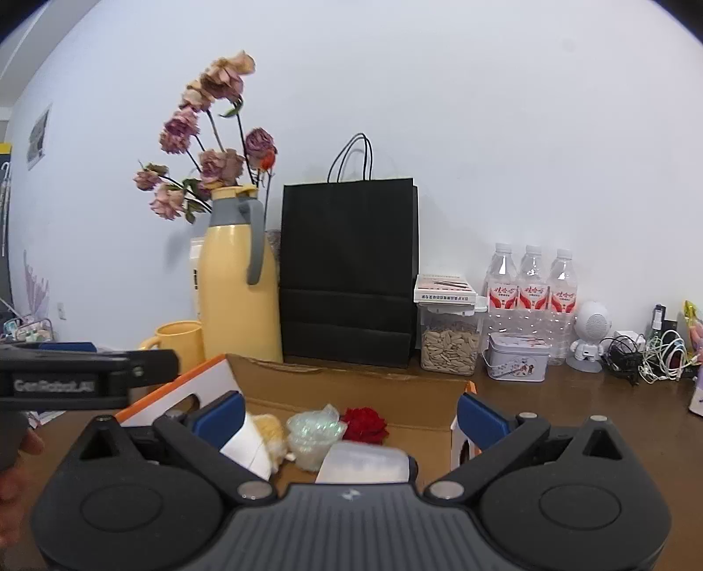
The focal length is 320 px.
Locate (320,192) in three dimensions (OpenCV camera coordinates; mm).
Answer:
(-55, -226, 559)

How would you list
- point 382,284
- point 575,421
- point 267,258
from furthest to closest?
point 382,284, point 267,258, point 575,421

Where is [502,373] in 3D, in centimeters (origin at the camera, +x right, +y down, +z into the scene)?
(25.2, 9.3, 49.8)

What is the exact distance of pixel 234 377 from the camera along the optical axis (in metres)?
0.44

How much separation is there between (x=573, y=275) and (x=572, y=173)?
20.9 cm

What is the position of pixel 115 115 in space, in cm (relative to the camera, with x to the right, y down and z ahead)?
(-85.9, -73.4, 78.1)

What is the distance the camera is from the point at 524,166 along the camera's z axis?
52.5cm

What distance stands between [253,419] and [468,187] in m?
0.55

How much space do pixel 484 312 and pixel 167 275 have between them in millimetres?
834

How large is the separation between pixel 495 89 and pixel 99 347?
1566 mm

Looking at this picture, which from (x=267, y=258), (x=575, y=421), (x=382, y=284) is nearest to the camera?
(x=575, y=421)

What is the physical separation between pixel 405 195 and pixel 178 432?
1.640ft

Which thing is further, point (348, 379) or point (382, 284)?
point (382, 284)

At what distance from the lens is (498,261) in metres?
0.57

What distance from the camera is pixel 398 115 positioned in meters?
0.57

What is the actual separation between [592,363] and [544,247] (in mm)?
253

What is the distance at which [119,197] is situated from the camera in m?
0.84

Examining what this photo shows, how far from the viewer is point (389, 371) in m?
0.56

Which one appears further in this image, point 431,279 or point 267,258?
point 431,279

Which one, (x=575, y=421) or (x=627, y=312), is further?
(x=627, y=312)

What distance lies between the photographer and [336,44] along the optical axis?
55.3 cm

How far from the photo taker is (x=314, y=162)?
64.4 cm

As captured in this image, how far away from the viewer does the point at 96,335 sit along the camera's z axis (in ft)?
3.43
